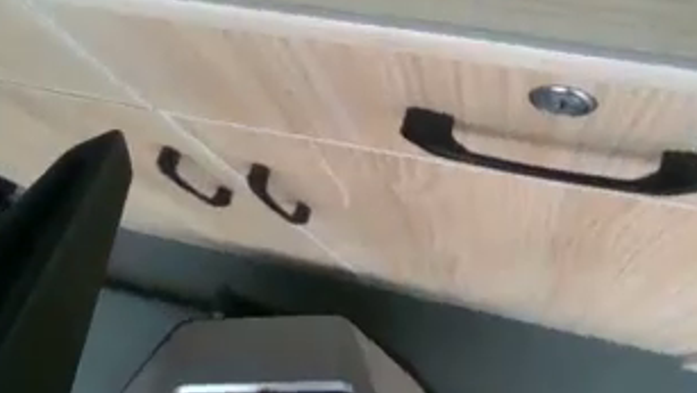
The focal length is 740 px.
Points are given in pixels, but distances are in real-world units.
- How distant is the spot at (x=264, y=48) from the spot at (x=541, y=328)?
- 907 millimetres
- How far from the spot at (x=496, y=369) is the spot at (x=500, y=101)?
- 872 millimetres
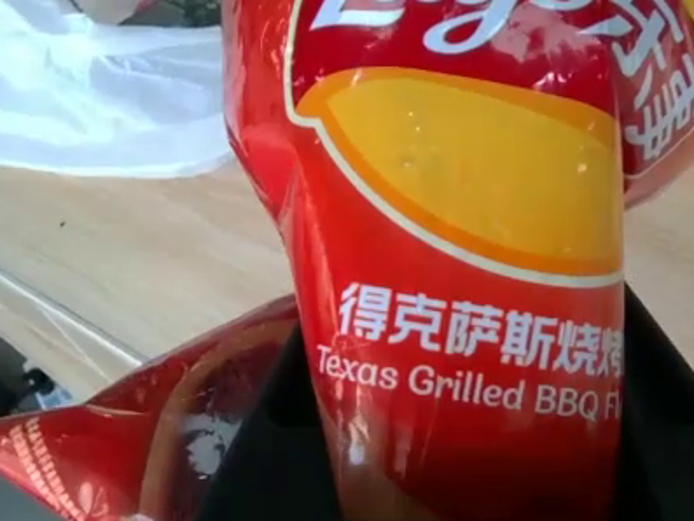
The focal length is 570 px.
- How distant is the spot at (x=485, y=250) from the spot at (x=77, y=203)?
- 396 millimetres
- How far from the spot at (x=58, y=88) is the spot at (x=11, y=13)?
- 51 millimetres
